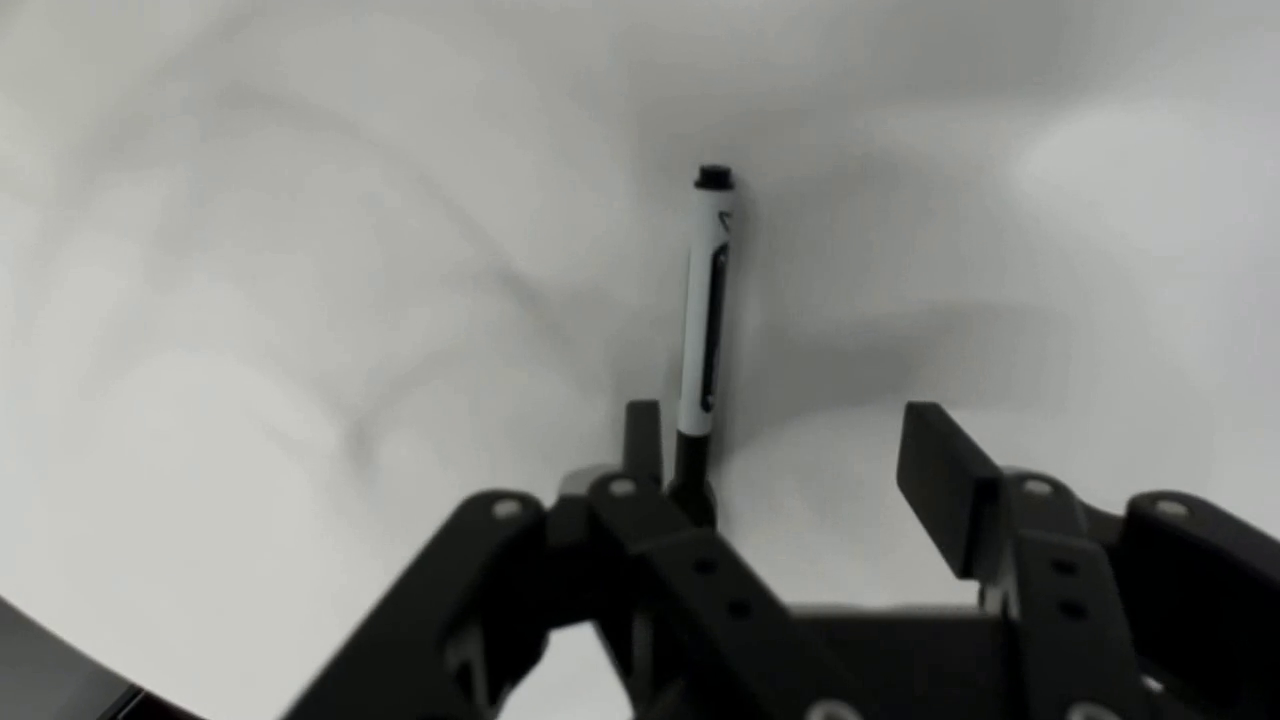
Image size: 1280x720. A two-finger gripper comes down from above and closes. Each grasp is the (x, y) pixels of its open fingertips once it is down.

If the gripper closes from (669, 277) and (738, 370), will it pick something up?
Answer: No

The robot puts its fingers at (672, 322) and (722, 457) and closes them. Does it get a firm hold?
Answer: No

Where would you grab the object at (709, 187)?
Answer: [[646, 317], [764, 331]]

